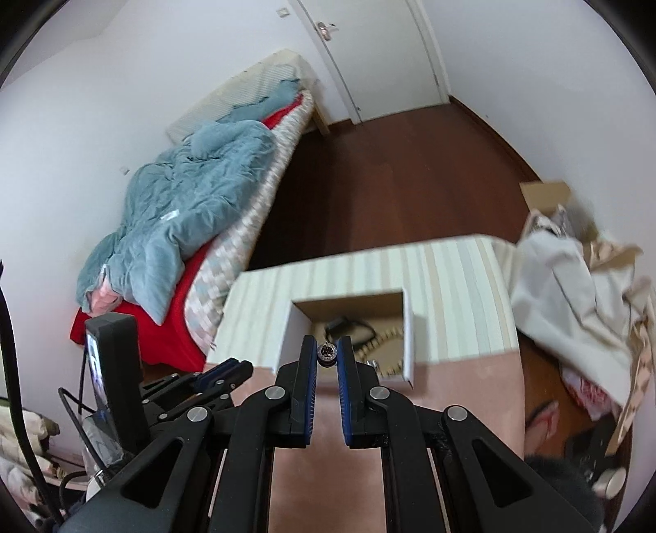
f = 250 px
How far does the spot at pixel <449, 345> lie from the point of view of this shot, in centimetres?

Its depth is about 32.0 cm.

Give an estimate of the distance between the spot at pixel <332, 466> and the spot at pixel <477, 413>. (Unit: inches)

Roughly 8.2 in.

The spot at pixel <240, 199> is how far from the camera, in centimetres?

Maybe 76.6 cm.

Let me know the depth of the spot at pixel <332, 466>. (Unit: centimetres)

The spot at pixel <332, 466> sits about 28.2 cm away.

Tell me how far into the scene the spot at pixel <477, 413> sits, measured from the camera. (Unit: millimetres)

Somewhere near 249 mm.

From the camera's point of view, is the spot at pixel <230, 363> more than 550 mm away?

Nope.

